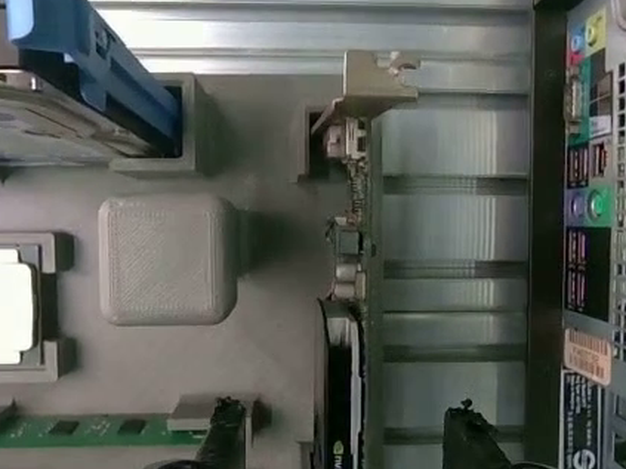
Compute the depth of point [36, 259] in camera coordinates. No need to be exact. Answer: 25 cm.
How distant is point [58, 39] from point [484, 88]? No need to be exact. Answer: 21 cm.
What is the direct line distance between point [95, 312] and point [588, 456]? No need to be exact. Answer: 23 cm.
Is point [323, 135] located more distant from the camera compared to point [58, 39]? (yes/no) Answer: Yes.
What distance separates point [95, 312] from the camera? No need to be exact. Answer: 27 cm.
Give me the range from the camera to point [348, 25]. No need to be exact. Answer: 27 cm.
